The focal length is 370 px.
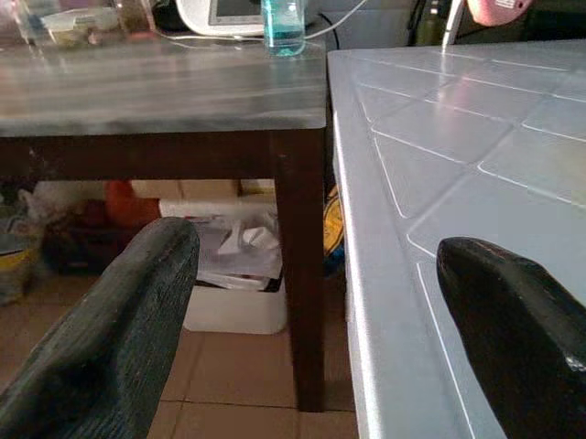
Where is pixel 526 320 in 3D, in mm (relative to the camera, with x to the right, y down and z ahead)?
(42, 19, 68)

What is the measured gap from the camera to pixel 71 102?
0.455m

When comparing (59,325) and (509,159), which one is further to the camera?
(509,159)

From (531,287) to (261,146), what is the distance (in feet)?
1.282

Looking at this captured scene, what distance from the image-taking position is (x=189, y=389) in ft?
2.920

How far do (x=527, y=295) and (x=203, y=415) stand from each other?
921 mm

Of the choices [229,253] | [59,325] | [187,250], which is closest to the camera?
[59,325]

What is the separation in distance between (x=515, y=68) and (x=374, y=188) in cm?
39.3

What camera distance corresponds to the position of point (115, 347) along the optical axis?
0.193 ft

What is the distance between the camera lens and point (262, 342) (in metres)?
0.976

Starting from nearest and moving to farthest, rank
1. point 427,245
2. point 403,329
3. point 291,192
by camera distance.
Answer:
point 403,329, point 427,245, point 291,192

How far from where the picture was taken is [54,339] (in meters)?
0.059

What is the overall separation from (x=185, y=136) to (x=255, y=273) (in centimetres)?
46.9

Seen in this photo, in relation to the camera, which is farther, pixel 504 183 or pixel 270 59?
pixel 270 59

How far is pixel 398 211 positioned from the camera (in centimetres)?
22.3

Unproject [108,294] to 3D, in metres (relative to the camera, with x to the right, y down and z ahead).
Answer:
(-0.034, 0.014, 0.066)

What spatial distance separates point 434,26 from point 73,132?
70.1cm

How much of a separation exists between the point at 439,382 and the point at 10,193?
52.19 inches

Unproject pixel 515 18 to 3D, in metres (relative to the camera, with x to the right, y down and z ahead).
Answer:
(0.336, -0.308, 0.565)

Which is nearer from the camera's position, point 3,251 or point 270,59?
point 270,59

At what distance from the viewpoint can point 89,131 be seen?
0.409 meters

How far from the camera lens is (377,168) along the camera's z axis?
0.891 ft

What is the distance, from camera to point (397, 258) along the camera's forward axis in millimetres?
187
